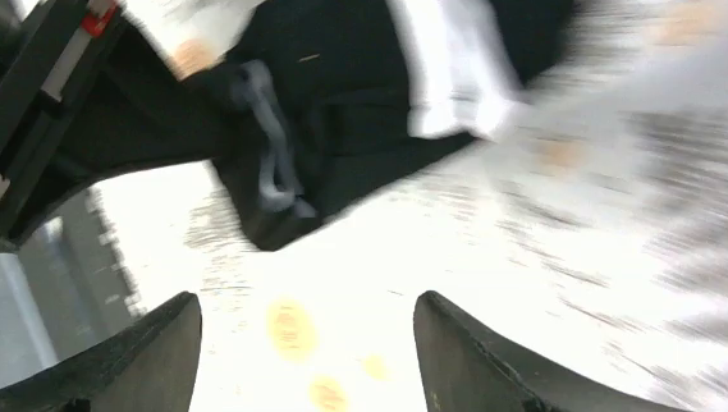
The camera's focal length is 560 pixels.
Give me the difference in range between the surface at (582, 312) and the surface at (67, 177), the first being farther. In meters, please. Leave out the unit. 0.035
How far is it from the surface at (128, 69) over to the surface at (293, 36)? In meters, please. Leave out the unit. 0.079
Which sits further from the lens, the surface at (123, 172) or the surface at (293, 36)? surface at (293, 36)
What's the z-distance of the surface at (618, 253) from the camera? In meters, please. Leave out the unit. 0.219
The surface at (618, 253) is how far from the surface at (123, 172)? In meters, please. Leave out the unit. 0.195
